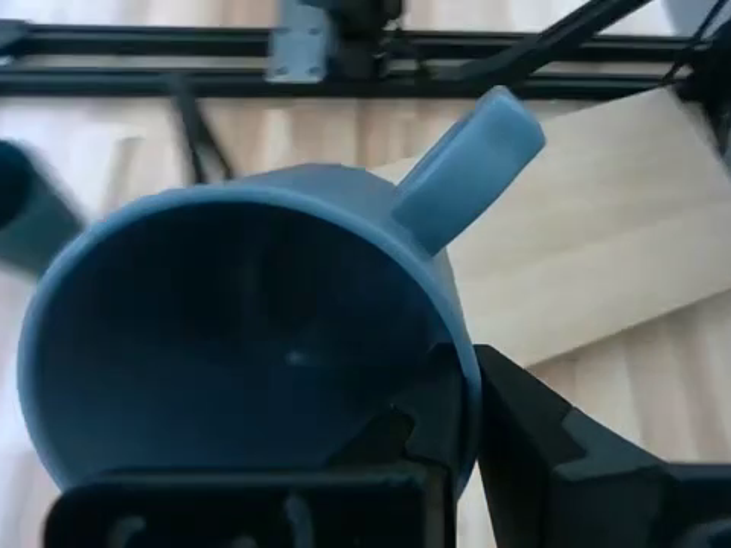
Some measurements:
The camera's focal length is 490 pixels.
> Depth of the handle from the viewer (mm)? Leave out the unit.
88
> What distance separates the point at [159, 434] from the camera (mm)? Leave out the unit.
119
